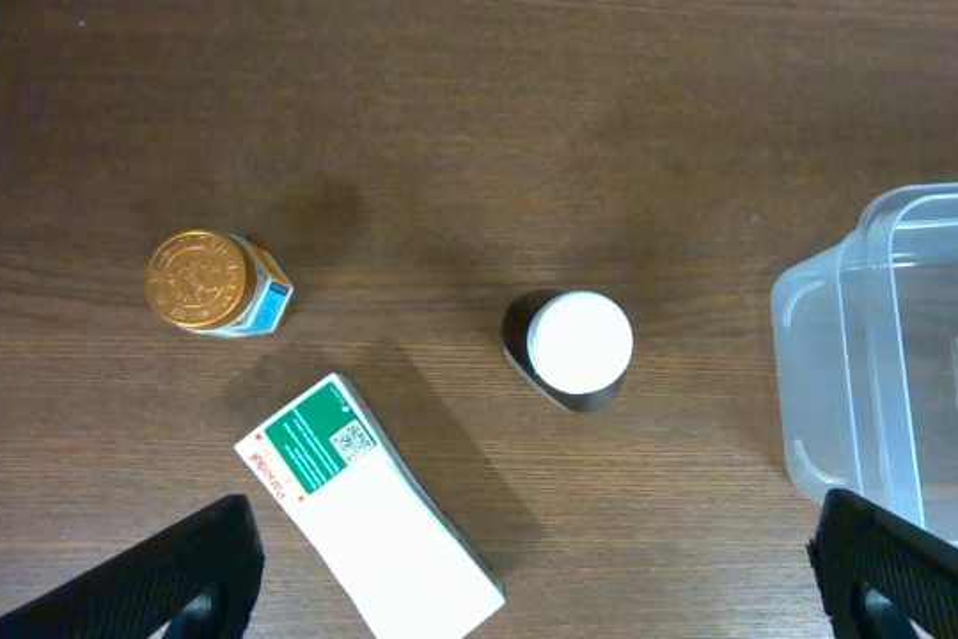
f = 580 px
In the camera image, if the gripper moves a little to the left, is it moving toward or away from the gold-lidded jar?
toward

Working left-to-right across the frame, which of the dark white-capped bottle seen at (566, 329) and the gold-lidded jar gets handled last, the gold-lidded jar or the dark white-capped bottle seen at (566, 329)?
the dark white-capped bottle

